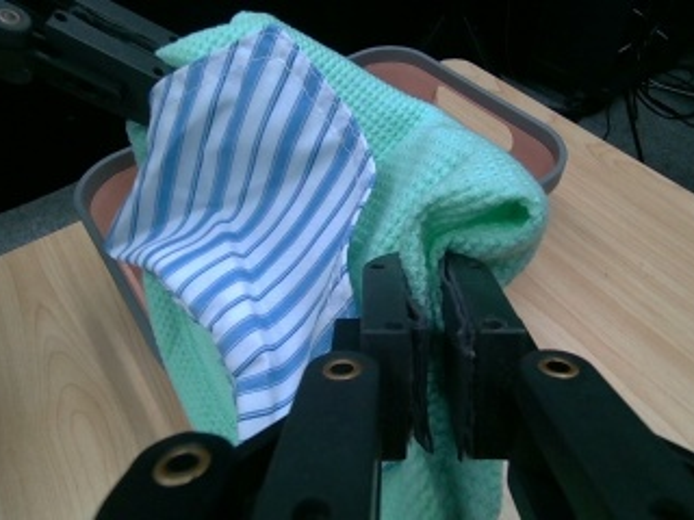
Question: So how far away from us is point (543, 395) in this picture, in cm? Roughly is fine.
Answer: Roughly 6 centimeters.

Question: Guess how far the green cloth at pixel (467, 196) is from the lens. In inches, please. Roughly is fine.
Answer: Roughly 4 inches.

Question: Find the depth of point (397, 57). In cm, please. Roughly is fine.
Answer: Roughly 38 centimeters.

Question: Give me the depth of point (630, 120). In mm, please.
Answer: Roughly 1468 millimeters.

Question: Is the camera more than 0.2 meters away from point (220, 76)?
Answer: No.

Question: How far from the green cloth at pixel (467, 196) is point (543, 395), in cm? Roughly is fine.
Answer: Roughly 5 centimeters.

